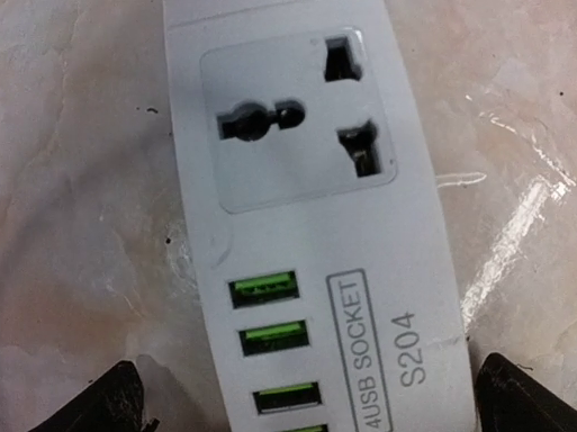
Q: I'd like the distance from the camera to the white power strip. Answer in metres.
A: 0.073
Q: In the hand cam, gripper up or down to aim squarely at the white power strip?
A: up
